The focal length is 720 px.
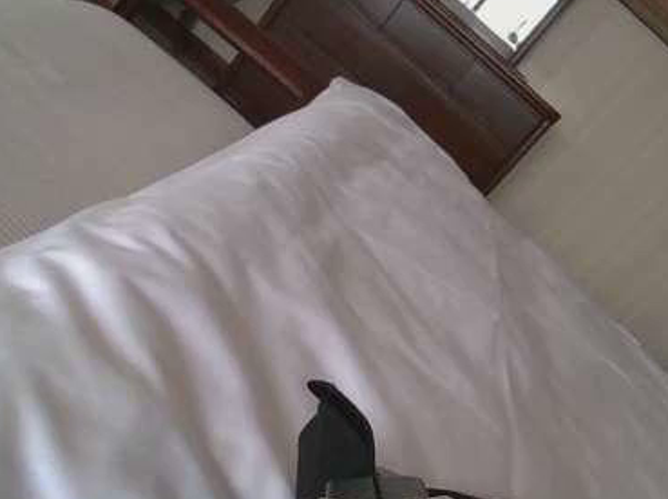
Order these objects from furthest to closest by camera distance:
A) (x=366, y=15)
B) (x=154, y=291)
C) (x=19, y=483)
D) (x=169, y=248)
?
(x=366, y=15) > (x=169, y=248) > (x=154, y=291) > (x=19, y=483)

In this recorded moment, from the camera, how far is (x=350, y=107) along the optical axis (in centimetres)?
125.0

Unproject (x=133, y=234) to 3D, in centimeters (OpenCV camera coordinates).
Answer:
(-11.6, -0.8, 41.7)

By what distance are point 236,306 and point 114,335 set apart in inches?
4.30

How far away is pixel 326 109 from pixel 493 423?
783mm

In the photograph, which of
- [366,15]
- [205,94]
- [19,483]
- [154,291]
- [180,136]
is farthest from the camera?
[366,15]

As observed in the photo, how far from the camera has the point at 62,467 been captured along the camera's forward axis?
231 mm

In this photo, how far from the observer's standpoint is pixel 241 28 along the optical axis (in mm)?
1485

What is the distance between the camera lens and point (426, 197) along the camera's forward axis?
1009mm

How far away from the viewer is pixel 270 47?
1491mm

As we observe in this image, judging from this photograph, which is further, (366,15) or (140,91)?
(366,15)

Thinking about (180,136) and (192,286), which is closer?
(192,286)

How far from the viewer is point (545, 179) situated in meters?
3.380

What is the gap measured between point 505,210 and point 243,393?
10.572ft

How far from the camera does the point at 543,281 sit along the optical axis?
3.820 ft

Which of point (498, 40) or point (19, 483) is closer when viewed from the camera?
point (19, 483)

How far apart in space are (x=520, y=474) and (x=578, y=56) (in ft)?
10.159

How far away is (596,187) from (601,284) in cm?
47.7

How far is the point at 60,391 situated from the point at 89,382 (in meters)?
0.016

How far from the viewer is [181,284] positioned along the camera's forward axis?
0.383 m

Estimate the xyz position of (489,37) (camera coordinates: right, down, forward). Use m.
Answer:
(0.680, -0.921, 3.227)

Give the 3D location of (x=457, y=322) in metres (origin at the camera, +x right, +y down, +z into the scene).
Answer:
(0.114, 0.069, 0.661)

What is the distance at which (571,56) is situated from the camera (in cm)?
323.7
